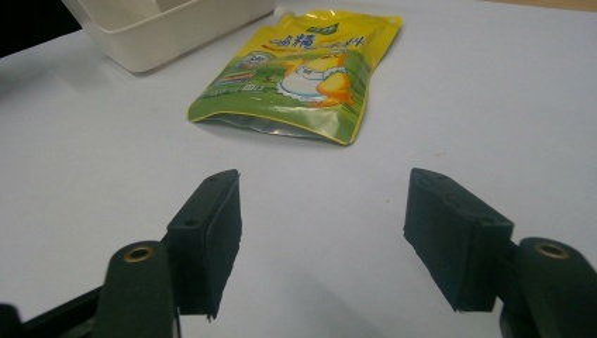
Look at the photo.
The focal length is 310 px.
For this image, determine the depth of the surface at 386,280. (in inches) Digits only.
5.7

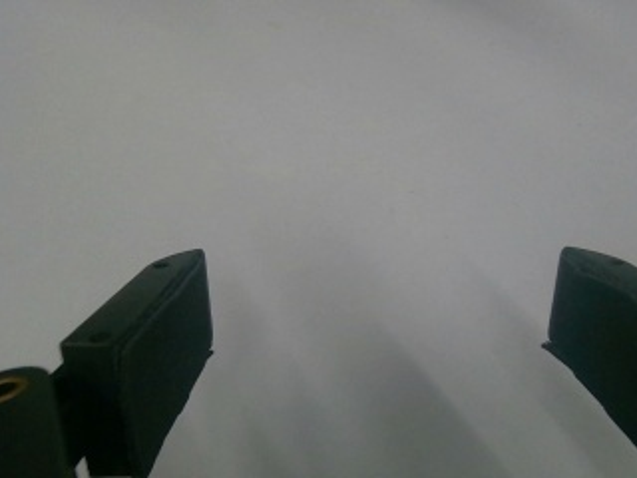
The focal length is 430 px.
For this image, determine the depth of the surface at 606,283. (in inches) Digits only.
2.9

